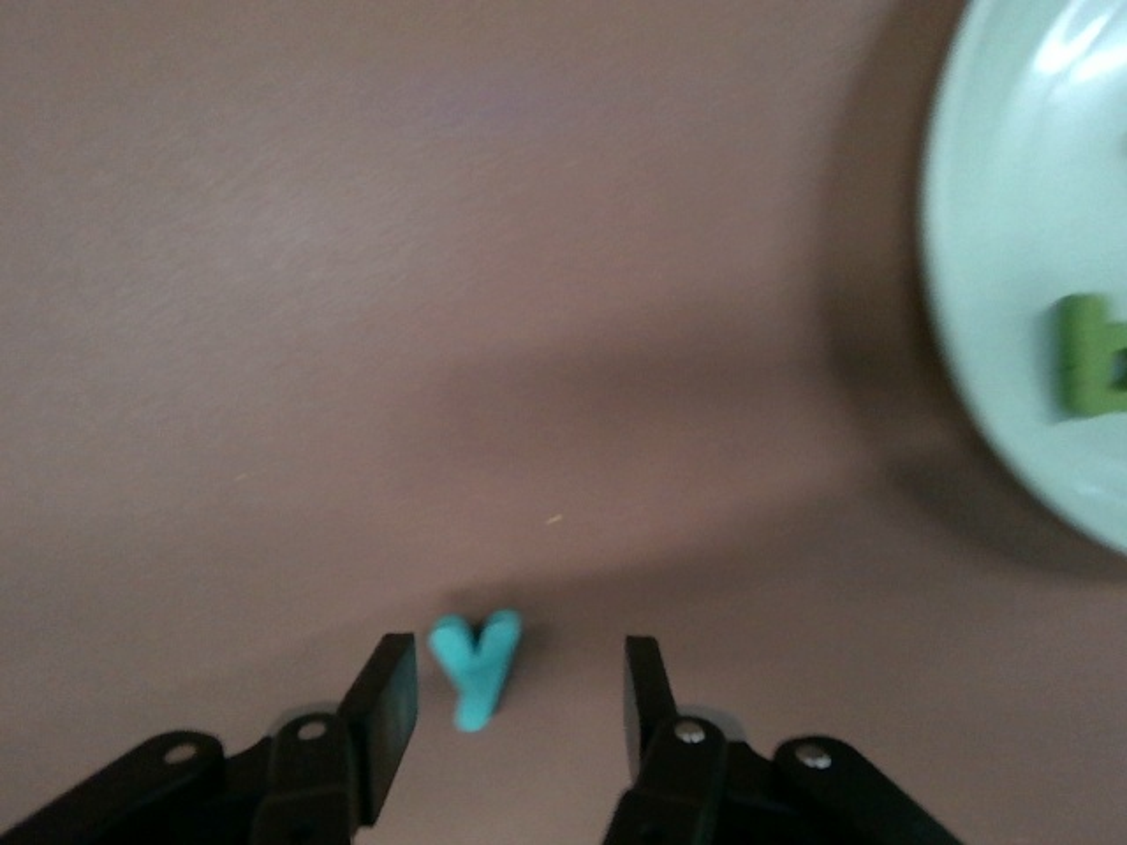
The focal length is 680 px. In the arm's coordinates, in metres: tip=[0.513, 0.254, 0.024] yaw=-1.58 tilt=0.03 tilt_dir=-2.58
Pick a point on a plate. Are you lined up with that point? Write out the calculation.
Plate: at (1023, 206)
Going straight down, the gripper lands at: (527, 620)
Offset right in the picture ~ 0.129 m
Offset up in the picture ~ 0.111 m
Picture right, in the arm's axes = (cos(yaw), sin(yaw)) = (cos(-1.58), sin(-1.58)) = (-0.009, -1.000)
Picture up, in the arm's axes = (-sin(yaw), cos(yaw)) = (1.000, -0.009)
Move = offset right * picture right + offset up * picture up = 0.129 * (-0.009, -1.000) + 0.111 * (1.000, -0.009) = (0.110, -0.130) m
New position = tip + move = (0.513, 0.254) + (0.110, -0.130) = (0.623, 0.124) m
Length of the move = sqrt(0.110**2 + (-0.130)**2) = 0.170 m
Lined up (within 0.02 m)? 0.170 >= 0.02, so no
